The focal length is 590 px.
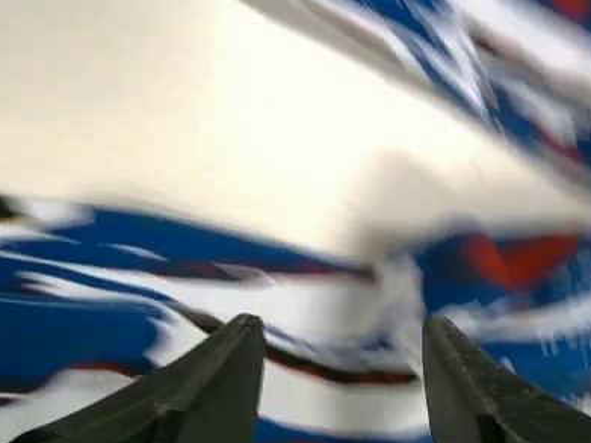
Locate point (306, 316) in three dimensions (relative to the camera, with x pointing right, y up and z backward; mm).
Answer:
(6, -48, -299)

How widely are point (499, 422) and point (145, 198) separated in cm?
22.3

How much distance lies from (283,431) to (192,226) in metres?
0.116

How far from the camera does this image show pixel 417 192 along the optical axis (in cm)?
30.6

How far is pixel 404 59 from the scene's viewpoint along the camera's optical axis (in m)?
0.292

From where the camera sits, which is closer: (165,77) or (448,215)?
(165,77)

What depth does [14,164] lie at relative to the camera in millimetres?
260

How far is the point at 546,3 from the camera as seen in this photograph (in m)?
0.302

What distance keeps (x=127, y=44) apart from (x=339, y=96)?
9.6cm

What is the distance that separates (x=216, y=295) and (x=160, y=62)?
0.107 m

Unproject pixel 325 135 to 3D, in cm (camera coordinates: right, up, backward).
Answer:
(1.5, 4.1, -28.9)

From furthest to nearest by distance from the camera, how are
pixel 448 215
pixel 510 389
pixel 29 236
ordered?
pixel 448 215 → pixel 29 236 → pixel 510 389

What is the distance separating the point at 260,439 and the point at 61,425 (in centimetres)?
23.0

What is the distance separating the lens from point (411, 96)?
29.7 centimetres

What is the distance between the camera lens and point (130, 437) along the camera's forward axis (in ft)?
0.244

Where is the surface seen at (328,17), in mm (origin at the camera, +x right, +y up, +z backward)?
(16, 94, -279)

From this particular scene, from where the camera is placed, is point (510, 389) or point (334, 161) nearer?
point (510, 389)

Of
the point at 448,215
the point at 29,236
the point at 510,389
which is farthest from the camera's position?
the point at 448,215

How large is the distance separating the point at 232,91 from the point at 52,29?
0.075m

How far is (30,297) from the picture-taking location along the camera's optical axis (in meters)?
0.267

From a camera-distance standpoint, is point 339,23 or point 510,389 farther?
point 339,23

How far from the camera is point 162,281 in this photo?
280 millimetres

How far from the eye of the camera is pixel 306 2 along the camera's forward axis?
0.275m
